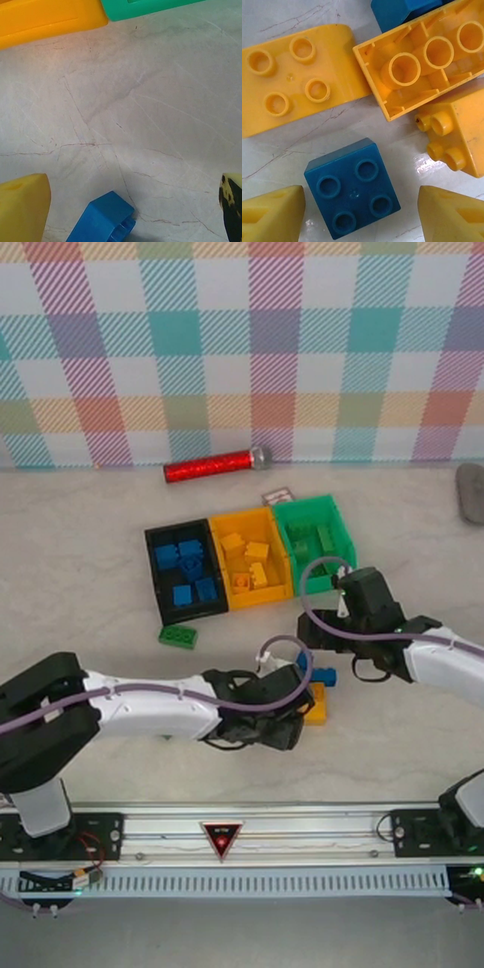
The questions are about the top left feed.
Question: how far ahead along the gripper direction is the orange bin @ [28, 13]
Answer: roughly 95 millimetres

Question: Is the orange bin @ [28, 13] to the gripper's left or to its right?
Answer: left

